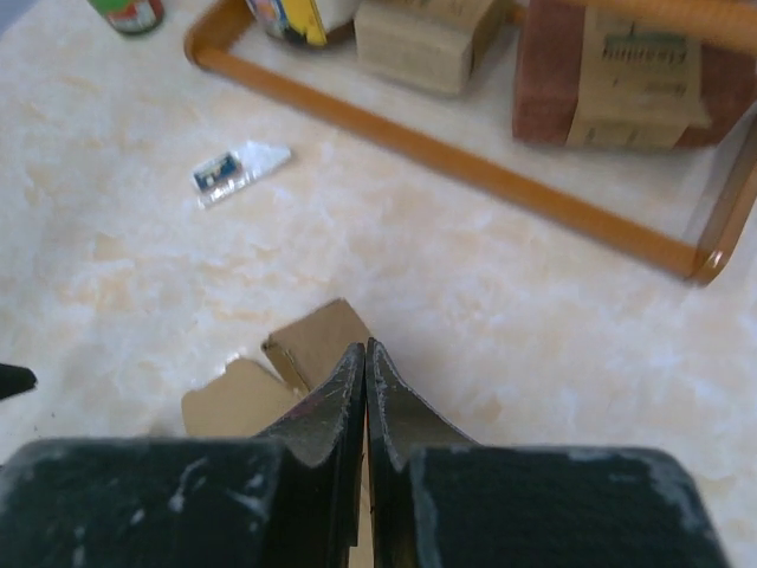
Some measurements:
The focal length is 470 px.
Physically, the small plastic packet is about 8.4 cm in length.
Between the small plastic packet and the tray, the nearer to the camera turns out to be the tray.
